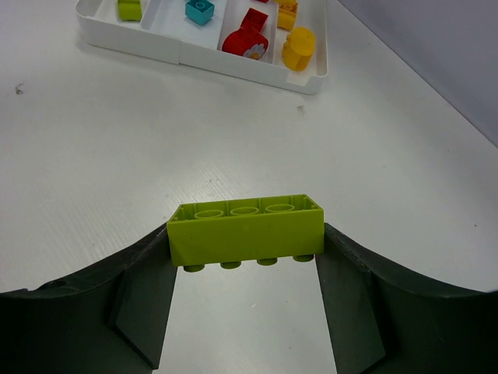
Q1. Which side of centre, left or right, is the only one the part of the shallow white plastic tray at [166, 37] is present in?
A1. left

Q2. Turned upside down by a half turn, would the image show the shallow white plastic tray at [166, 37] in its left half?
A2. no

